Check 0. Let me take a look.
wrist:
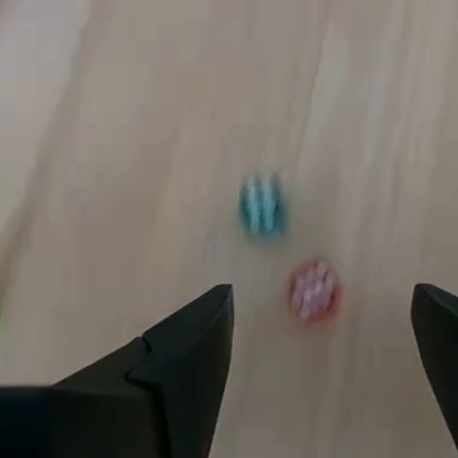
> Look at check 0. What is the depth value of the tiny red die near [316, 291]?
13.9 centimetres
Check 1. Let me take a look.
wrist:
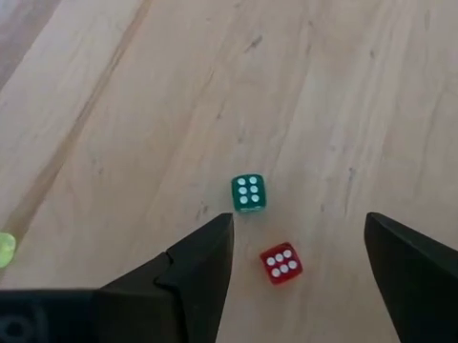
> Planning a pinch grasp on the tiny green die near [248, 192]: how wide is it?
1.4 centimetres
